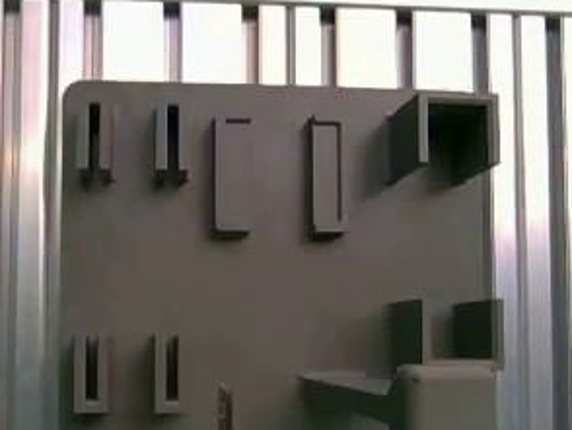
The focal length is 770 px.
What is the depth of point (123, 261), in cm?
36.9
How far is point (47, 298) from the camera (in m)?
0.371
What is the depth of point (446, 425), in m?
0.235
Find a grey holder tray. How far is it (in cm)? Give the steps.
Position in the image: (281, 244)
Edges: (61, 308), (499, 308)
Size in pixels = 499 - 61 = 438 px
Physical size ~ 20.0 cm
Distance = focal length * physical size / size in pixels = 770 * 20.0 / 438 = 35.2 cm
